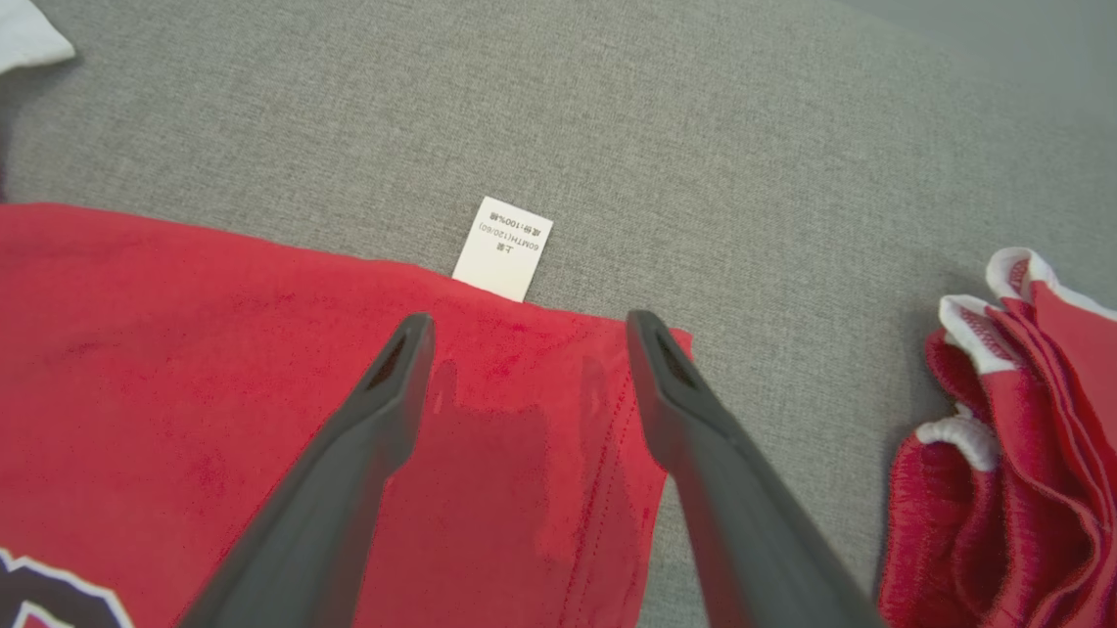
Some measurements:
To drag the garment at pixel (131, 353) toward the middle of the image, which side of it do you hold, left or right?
right

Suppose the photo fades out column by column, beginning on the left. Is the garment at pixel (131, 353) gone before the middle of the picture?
yes

